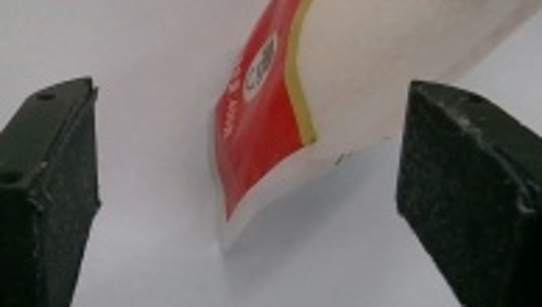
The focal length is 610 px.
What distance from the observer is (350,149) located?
142 mm

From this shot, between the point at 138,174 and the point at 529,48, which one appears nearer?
the point at 138,174

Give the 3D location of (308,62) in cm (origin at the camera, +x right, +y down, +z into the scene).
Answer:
(0.9, -2.2, 14.8)

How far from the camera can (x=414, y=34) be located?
0.11 meters

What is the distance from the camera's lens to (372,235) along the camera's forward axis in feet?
0.71

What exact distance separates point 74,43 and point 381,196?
121mm

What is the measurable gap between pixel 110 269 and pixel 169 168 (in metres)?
0.04

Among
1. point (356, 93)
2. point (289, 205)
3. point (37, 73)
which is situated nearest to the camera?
point (356, 93)

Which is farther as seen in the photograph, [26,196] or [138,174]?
[138,174]

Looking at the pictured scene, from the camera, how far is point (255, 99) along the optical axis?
168 mm

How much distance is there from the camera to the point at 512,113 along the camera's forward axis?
0.28 meters

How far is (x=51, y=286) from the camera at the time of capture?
0.08 meters

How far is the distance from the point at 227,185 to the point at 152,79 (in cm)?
5.1

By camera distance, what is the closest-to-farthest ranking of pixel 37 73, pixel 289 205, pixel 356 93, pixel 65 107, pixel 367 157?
pixel 65 107, pixel 356 93, pixel 37 73, pixel 289 205, pixel 367 157

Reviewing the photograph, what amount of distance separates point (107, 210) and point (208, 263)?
3.4cm

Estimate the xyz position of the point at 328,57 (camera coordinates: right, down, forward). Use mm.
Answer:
(13, -23, 144)

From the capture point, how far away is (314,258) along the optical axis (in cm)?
20.2

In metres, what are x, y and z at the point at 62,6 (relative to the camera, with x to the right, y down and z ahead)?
(-0.072, -0.051, 0.201)

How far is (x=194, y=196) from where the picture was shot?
0.628ft

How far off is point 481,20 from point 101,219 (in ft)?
0.38

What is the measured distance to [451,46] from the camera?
0.10 m

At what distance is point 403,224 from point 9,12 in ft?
0.51

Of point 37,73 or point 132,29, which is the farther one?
point 132,29
